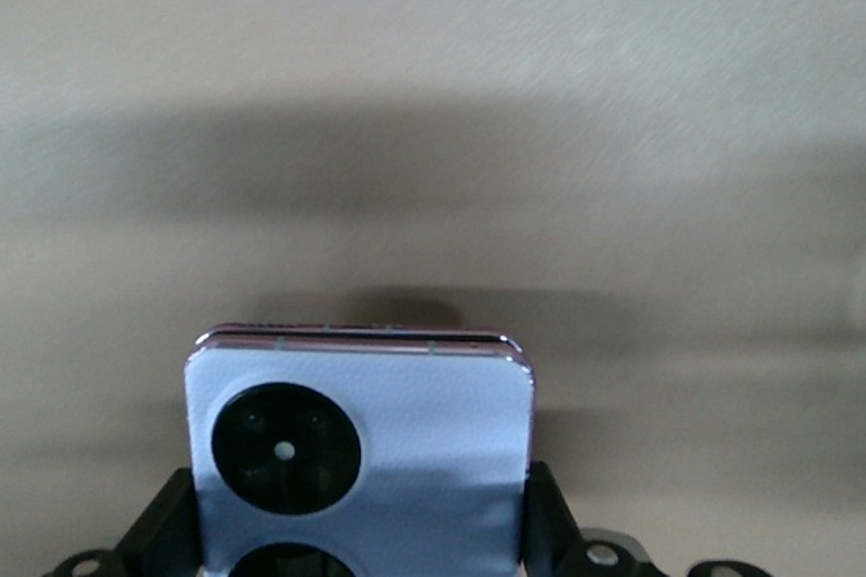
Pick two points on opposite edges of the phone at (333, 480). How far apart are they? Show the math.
Physical span ~ 7.0 cm
Endpoints: (195, 480), (524, 480)
Span in pixels = 524 - 195 = 329 px
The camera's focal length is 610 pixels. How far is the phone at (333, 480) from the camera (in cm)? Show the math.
Depth = focal length * physical span / span in pixels = 610 * 7.0 / 329 = 13.0 cm
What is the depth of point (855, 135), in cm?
14.4
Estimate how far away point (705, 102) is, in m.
0.146
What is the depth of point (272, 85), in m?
0.156
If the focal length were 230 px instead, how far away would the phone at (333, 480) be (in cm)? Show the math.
Depth = focal length * physical span / span in pixels = 230 * 7.0 / 329 = 4.9 cm
